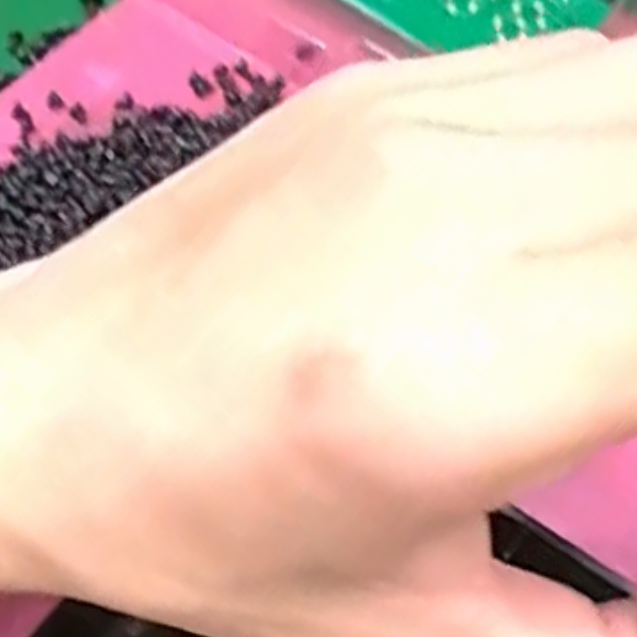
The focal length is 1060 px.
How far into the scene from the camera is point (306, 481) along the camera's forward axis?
0.115 metres

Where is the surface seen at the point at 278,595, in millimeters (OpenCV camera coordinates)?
(-5, 37, 136)

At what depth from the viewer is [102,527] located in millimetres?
136

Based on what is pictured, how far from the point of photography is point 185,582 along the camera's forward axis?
13.5cm

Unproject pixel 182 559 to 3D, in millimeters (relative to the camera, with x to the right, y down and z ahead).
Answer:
(-18, 31, 133)

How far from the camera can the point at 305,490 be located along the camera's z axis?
0.116m

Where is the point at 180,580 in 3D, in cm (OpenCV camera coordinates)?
(-1.8, 3.5, 13.6)

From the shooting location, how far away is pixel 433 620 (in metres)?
0.139

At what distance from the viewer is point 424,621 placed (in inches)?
5.46

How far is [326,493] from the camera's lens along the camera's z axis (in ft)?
0.376

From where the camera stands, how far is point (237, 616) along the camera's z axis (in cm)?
14.1

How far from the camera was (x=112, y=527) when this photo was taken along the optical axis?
135 mm
